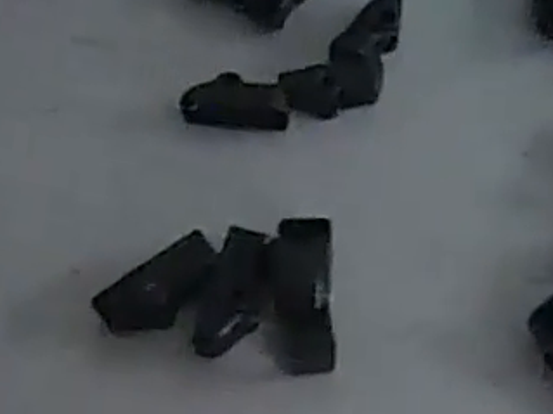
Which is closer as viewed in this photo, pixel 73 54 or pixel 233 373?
pixel 233 373

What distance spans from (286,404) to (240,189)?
0.095 meters

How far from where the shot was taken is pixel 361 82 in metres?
0.454

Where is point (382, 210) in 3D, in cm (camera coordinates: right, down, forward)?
(4.4, 0.1, 43.0)

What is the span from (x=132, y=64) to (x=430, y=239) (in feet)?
0.515

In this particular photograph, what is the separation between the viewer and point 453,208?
427 millimetres

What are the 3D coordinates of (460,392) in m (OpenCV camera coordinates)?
(0.068, 0.069, 0.380)

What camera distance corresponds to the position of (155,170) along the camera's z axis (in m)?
0.442

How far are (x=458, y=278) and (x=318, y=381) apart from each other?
70mm

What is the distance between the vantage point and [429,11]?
0.476 metres

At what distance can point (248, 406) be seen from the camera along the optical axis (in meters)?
0.389

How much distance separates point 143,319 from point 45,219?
68 millimetres

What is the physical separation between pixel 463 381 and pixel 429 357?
0.017 meters

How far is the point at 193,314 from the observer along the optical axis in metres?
0.402

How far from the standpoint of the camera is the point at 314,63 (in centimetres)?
45.3

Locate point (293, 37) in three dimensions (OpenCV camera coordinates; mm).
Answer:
(8, -77, 466)

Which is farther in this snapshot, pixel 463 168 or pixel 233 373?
pixel 463 168

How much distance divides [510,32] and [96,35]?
0.191m

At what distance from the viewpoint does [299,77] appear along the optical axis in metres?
0.451

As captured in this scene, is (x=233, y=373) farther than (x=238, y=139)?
No

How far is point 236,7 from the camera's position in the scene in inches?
18.93
